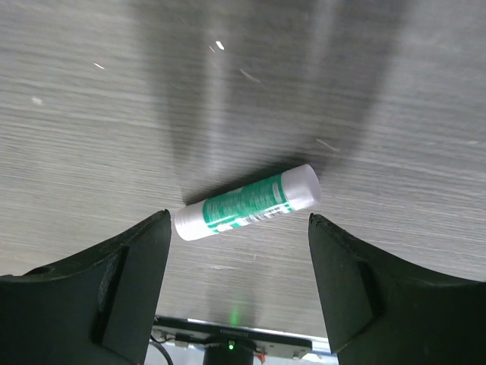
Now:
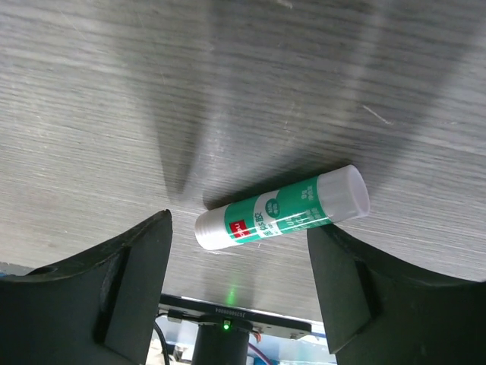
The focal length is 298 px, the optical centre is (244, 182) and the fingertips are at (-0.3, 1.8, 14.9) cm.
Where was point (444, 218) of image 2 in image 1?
[396, 220]
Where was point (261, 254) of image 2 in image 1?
[257, 266]
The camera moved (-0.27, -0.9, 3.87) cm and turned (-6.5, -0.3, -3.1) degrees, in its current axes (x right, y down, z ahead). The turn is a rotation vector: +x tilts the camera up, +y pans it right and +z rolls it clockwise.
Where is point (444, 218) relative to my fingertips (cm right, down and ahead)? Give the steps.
In image 1: (396, 220)
Lens distortion: small
Without the rotation = (396, 220) rotated by (6.5, 0.3, 3.1) degrees = (395, 194)
Parallax in x = 395 - 444 = -49 px
Pixels from centre = 395 - 244 = 151 px
Depth = (focal length * move right - pixels from centre * move ahead) / parallax = (298 * (-0.27) - 151 * 3.87) / (-49) = (-80.46 - 584.37) / (-49) = -664.83 / (-49) = 13.6 cm
Right of the camera: about 9.3 cm
Down from the camera: about 1.7 cm
From the fingertips = (right, down, depth) - fingertips = (9.3, 1.7, 13.6) - (-0.3, 1.8, 14.9) = (9.6, -0.1, -1.3) cm
Between the fingers? no
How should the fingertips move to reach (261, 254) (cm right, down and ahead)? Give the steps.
In image 1: (257, 266)
Lens distortion: small
Without the rotation = (257, 266) rotated by (6.5, 0.3, 3.1) degrees = (255, 231)
Parallax in y = 231 - 254 = -23 px
Pixels from centre = 231 - 182 = 49 px
Depth = (focal length * move down - pixels from centre * move ahead) / parallax = (298 * (-0.9) - 49 * 3.87) / (-23) = (-268.2 - 189.63) / (-23) = -457.83 / (-23) = 19.9 cm
Right of the camera = (x - centre x) * depth / focal length = (261 - 244) * 19.9 / 298 = 1.1 cm
Down from the camera = (y - centre y) * depth / focal length = (254 - 182) * 19.9 / 298 = 4.8 cm
From the fingertips = (right, down, depth) - fingertips = (1.1, 4.8, 19.9) - (-0.3, 1.8, 14.9) = (1.4, 3.0, 5.0) cm
Between the fingers? no
